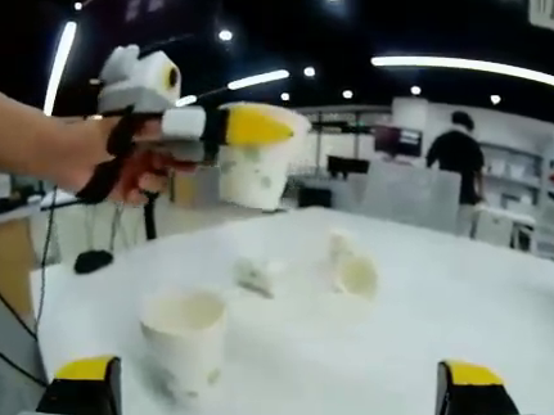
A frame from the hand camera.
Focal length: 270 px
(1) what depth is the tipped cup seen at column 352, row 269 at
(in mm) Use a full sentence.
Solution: The image puts the tipped cup seen at column 352, row 269 at a depth of 434mm.
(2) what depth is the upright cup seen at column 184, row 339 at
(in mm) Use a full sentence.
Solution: The image puts the upright cup seen at column 184, row 339 at a depth of 165mm.
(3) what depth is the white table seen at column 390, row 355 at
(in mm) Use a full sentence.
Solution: The image puts the white table seen at column 390, row 355 at a depth of 271mm.
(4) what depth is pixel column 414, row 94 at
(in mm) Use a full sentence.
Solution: The image puts pixel column 414, row 94 at a depth of 4597mm.
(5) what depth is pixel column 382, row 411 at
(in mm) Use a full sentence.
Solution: The image puts pixel column 382, row 411 at a depth of 186mm.
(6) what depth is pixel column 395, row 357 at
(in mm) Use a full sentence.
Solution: The image puts pixel column 395, row 357 at a depth of 265mm.
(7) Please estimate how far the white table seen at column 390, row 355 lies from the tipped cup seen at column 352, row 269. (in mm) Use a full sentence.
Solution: A string stretched from the white table seen at column 390, row 355 to the tipped cup seen at column 352, row 269 would measure 178mm.
